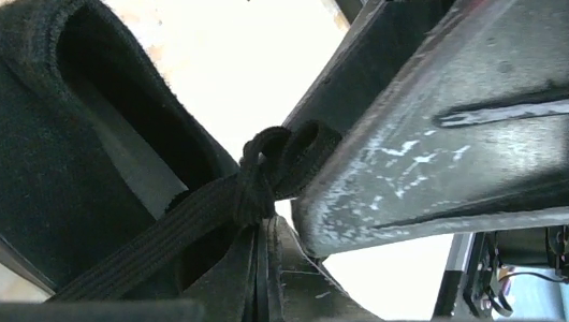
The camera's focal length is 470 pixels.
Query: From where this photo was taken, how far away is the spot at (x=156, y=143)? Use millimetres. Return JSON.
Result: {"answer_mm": 142}
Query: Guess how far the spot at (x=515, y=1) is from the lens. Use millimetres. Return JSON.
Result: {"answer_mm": 89}
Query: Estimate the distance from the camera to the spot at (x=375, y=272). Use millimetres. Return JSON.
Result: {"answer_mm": 345}
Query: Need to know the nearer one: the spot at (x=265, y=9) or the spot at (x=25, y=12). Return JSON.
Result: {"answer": "spot at (x=25, y=12)"}
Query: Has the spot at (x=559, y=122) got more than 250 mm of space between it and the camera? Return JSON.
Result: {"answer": false}
